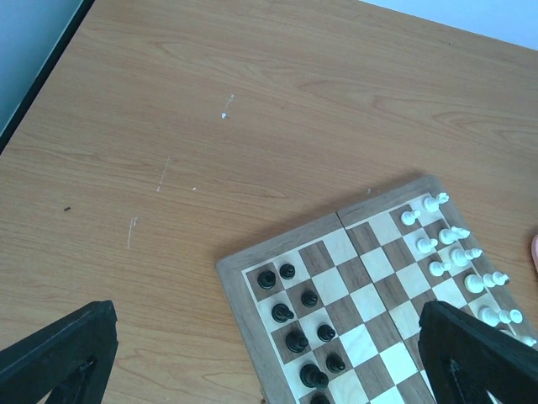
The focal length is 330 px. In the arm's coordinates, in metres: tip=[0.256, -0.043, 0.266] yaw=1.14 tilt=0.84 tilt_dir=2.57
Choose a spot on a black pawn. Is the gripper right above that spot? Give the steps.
Black pawn: pixel (313, 378)
Where the gripper would land: (231, 335)
Error right in the image ≈ 0.073 m
Error up in the image ≈ -0.036 m
Image right, in the arm's axes = (cos(yaw), sin(yaw)) = (cos(1.14), sin(1.14)) = (0.418, 0.909)
Image up, in the arm's axes = (-sin(yaw), cos(yaw)) = (-0.909, 0.418)
Move = error right × image right + error up × image up = 0.073 × (0.418, 0.909) + (-0.036) × (-0.909, 0.418) = (0.063, 0.051) m
Goal = tip + move = (0.256, -0.043) + (0.063, 0.051) = (0.319, 0.008) m
Distance to move = √(0.063² + 0.051²) = 0.081 m
Lined up (within 0.02 m)? 0.081 ≥ 0.02, so no
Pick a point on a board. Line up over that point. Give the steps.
Board: pixel (356, 256)
Where the gripper would land: (231, 335)
Error right in the image ≈ 0.128 m
Error up in the image ≈ 0.079 m
Image right, in the arm's axes = (cos(yaw), sin(yaw)) = (cos(1.14), sin(1.14)) = (0.418, 0.909)
Image up, in the arm's axes = (-sin(yaw), cos(yaw)) = (-0.909, 0.418)
Move = error right × image right + error up × image up = 0.128 × (0.418, 0.909) + 0.079 × (-0.909, 0.418) = (-0.018, 0.149) m
Goal = tip + move = (0.256, -0.043) + (-0.018, 0.149) = (0.238, 0.106) m
Distance to move = √((-0.018)² + 0.149²) = 0.150 m
Lined up before moving (within 0.02 m)? 0.150 ≥ 0.02, so no
